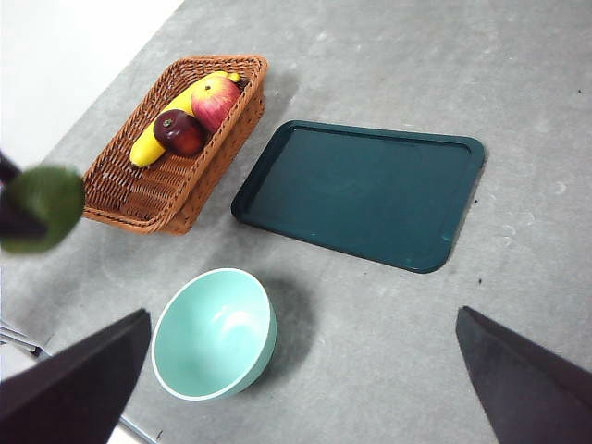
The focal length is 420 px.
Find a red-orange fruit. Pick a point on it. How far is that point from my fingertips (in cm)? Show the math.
Where the fingertips would meet: at (306, 321), depth ≈ 12.3 cm
Red-orange fruit: at (214, 101), depth ≈ 54.6 cm
Forward = object depth - fingertip depth = 54.6 - 12.3 = 42.3 cm
Right of the fingertips ≈ -11.8 cm
Down from the fingertips ≈ -18.6 cm
Total distance = √(forward² + right² + down²) = √(42.3² + (-11.8)² + (-18.6)²) = 47.7 cm
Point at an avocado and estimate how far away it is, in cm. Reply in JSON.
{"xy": [40, 208], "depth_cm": 28.4}
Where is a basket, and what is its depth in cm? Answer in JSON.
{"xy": [140, 190], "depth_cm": 59.8}
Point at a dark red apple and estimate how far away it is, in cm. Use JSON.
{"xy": [178, 130], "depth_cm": 54.8}
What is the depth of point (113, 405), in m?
0.10
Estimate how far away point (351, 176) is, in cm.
48.0
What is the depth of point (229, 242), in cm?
49.7
